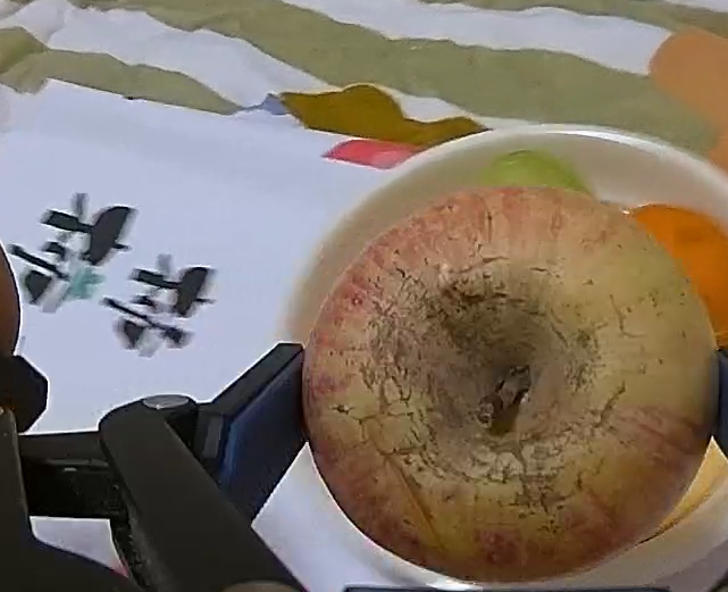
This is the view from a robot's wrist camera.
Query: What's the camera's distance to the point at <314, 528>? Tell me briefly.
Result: Around 311mm.
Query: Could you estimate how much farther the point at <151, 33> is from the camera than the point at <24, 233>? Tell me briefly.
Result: The point at <151, 33> is 404mm farther back.
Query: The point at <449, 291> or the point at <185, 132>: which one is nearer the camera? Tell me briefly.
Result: The point at <449, 291>, I think.
